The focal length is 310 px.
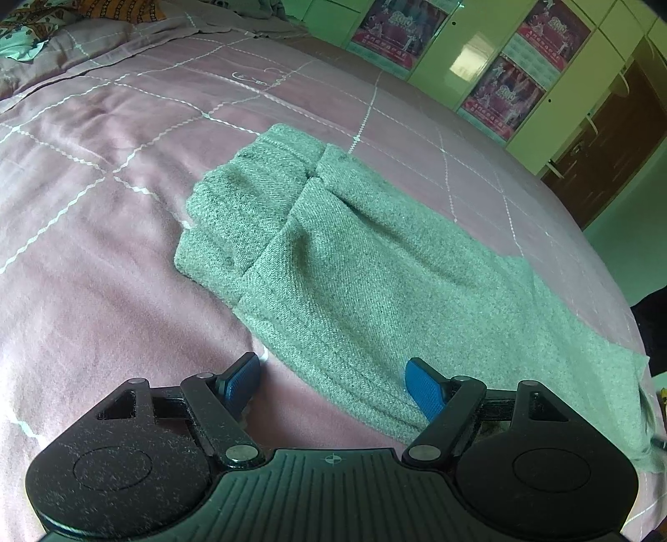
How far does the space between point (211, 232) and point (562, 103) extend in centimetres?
231.6

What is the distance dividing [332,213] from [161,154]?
148 mm

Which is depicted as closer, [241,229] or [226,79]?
[241,229]

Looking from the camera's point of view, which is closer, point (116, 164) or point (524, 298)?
point (116, 164)

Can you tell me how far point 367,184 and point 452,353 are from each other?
0.12 meters

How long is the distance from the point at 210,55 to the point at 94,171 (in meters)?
0.38

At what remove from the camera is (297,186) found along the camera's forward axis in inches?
6.98

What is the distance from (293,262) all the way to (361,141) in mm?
294

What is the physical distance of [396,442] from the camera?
145 millimetres

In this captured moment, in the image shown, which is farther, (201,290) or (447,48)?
(447,48)

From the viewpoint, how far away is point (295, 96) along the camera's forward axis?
38.5cm

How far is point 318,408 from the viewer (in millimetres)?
143

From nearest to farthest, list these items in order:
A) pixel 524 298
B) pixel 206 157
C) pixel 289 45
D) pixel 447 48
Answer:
1. pixel 206 157
2. pixel 524 298
3. pixel 289 45
4. pixel 447 48

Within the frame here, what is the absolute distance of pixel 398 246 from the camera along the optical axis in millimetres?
211

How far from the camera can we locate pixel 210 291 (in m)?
0.15

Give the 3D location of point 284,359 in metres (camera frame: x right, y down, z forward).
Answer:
(-0.023, 0.033, 0.140)

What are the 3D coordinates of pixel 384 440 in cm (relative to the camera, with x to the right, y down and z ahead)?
(2.6, 7.9, 14.5)

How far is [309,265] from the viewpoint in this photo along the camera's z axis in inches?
6.07

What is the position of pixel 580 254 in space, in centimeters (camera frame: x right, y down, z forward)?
(69.1, -9.1, 66.6)

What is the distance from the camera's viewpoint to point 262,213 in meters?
0.15

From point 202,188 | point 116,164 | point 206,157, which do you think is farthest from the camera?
point 206,157

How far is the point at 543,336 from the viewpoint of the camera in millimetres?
256

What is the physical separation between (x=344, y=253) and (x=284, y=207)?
0.135 ft
